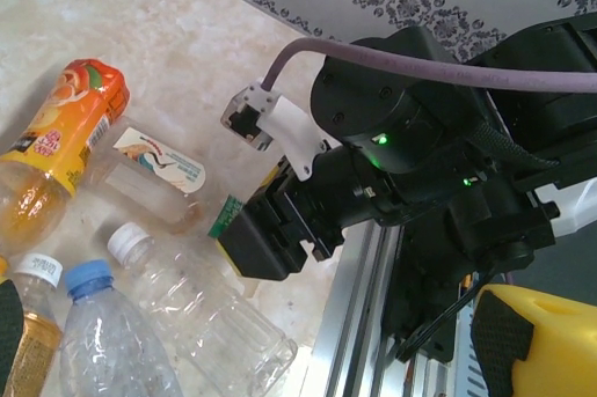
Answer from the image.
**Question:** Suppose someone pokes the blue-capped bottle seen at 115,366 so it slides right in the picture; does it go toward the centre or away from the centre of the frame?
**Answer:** toward the centre

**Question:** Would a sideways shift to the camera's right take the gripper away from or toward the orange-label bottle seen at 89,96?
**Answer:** away from

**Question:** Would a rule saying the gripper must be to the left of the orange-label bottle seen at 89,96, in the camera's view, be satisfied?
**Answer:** no

